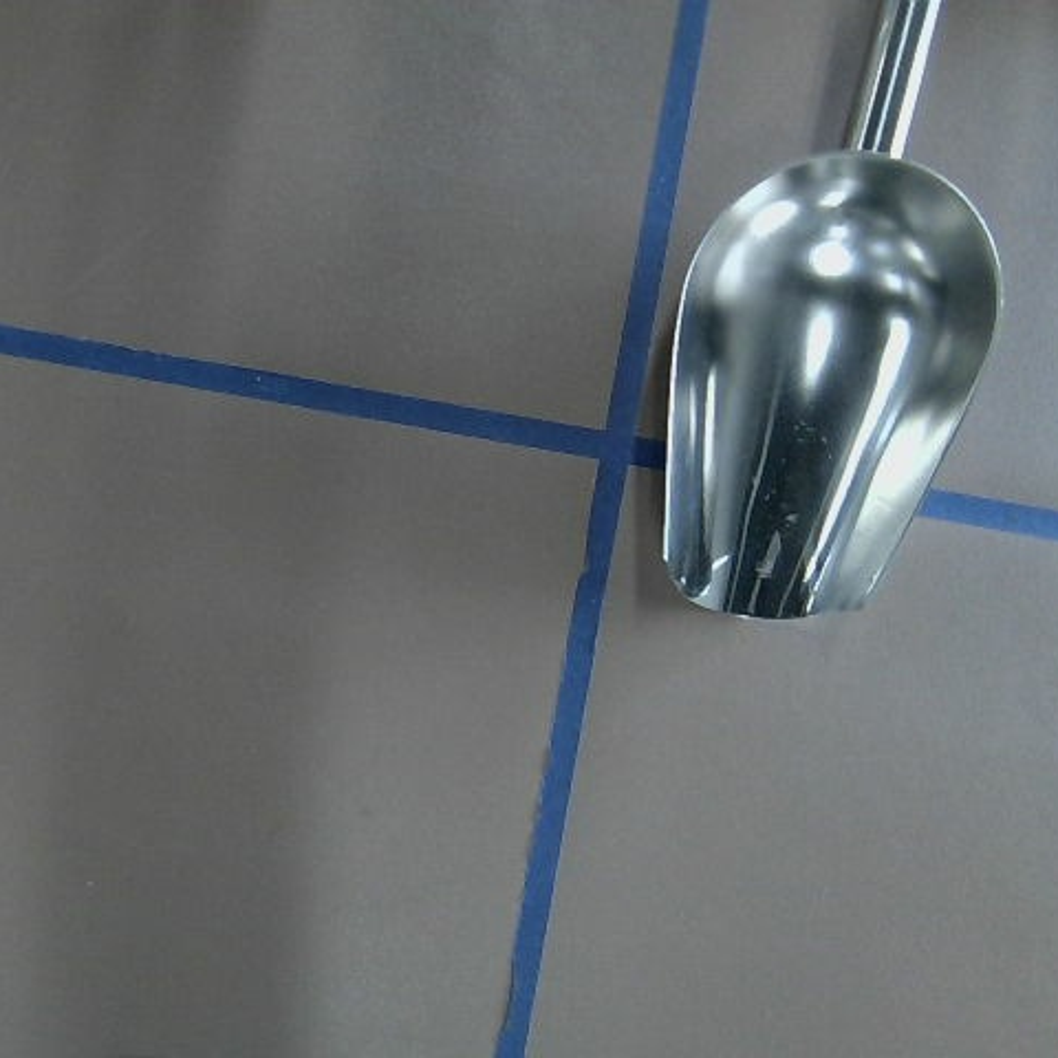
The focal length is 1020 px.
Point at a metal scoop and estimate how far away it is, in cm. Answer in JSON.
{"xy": [840, 296], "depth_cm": 31.1}
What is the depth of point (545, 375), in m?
0.350
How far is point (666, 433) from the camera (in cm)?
34.9
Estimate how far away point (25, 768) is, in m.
0.347
